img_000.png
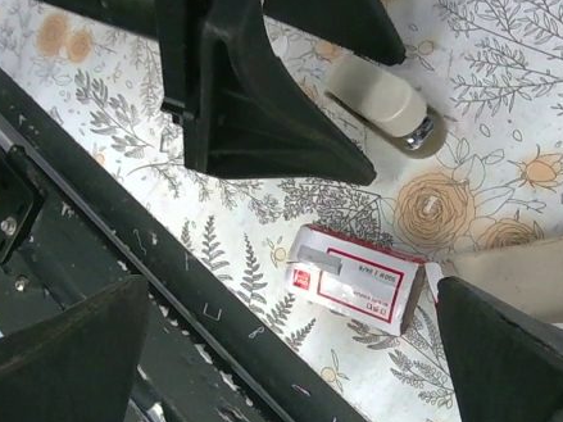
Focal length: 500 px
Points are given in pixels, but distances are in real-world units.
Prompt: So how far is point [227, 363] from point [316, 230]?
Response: 0.111 m.

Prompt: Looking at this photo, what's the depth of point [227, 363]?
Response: 0.314 m.

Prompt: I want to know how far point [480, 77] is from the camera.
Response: 0.253 m.

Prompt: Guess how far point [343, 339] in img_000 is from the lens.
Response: 0.269 m.

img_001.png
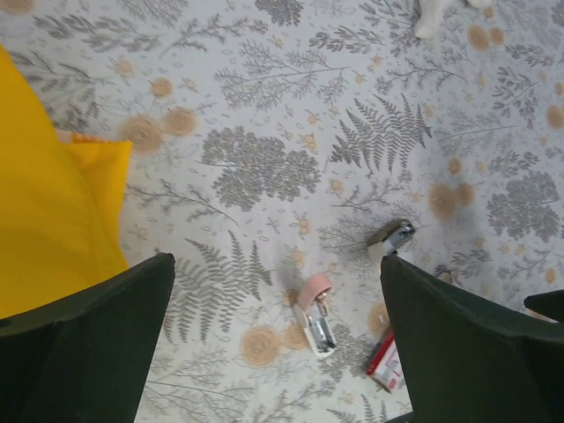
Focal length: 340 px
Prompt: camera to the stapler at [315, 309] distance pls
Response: 0.337 m.

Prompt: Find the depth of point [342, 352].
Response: 0.371 m.

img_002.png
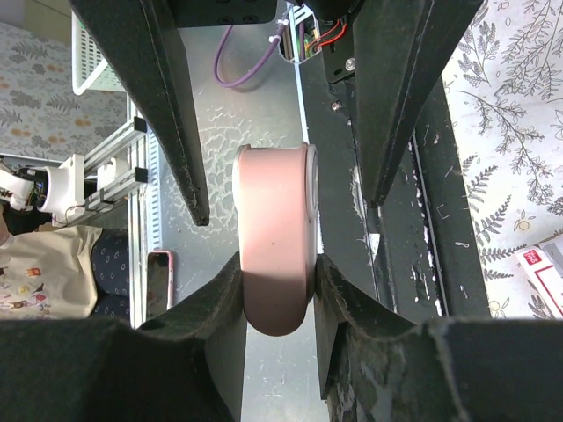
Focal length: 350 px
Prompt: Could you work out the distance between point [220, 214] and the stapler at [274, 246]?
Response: 0.432 m.

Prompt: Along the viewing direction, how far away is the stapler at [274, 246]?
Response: 0.112 m.

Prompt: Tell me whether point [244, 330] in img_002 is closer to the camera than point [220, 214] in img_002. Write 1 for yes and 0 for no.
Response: 1

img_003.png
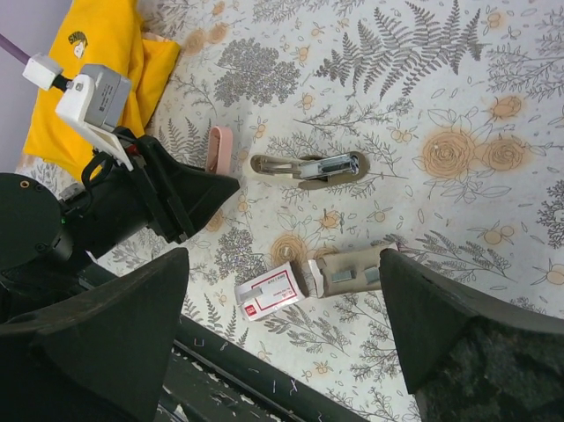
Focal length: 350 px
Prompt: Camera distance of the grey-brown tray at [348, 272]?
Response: 0.302 m.

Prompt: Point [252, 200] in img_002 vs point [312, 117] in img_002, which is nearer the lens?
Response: Point [252, 200] in img_002.

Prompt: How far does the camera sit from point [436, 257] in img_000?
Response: 0.251 m.

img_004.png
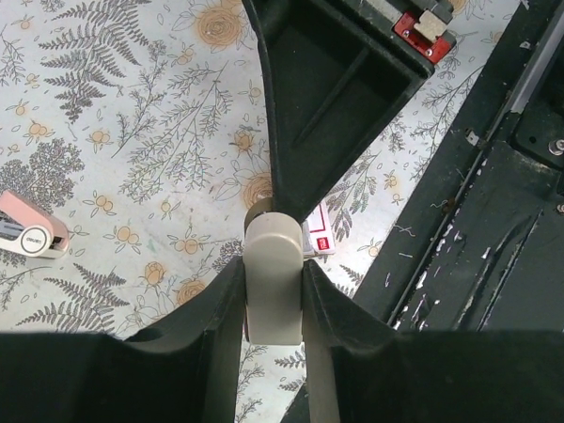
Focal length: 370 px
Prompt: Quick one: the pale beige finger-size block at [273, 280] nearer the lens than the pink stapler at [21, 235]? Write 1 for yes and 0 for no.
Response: 1

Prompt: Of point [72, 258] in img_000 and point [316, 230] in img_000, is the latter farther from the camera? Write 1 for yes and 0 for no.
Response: 0

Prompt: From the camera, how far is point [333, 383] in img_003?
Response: 0.304 m.

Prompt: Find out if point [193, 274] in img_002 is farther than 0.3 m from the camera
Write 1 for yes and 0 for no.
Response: 1

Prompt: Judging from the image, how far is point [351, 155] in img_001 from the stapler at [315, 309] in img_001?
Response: 0.184 m.

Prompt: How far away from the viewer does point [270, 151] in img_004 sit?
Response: 0.162 m.

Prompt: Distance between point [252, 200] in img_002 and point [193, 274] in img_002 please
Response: 0.486 m.

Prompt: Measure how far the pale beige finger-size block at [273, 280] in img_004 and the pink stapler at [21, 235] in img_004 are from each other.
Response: 0.261 m.

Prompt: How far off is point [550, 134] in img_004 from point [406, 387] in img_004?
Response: 0.368 m.

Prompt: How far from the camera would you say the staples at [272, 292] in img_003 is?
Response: 0.327 m.

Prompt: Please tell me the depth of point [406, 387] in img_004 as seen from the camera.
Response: 0.036 m.

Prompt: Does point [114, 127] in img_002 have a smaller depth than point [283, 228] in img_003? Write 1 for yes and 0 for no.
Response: 0

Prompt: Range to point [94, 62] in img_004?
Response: 0.347 m.

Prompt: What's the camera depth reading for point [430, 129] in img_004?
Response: 0.330 m.

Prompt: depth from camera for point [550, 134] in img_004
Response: 0.317 m.

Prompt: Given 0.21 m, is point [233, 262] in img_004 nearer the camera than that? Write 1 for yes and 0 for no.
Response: 1

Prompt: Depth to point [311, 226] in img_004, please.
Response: 0.298 m.

